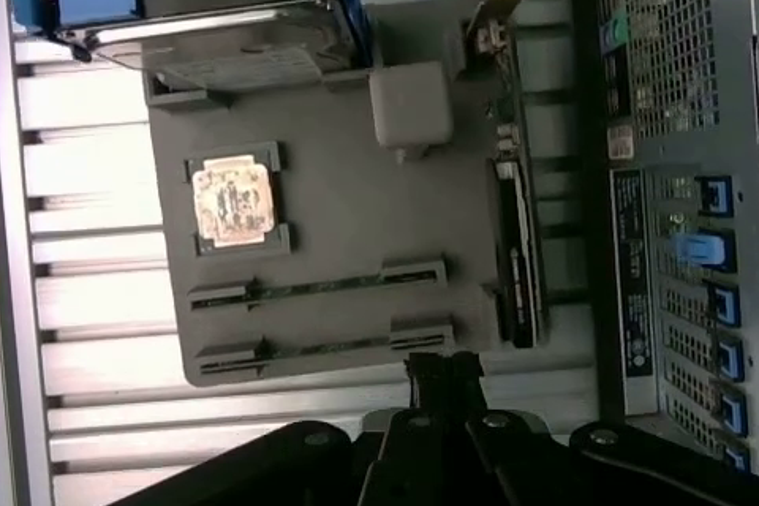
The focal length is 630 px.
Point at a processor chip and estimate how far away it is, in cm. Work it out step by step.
Position in the image: (234, 206)
Edge pixels: (228, 157), (239, 246)
Size in the image = sqrt((239 - 228)^2 + (246 - 157)^2) = 90 px
True size: about 5.1 cm
Distance = focal length * true size / size in the image = 630 * 5.1 / 90 = 35.7 cm
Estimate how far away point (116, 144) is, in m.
0.368
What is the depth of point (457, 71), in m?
0.352
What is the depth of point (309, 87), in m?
0.361
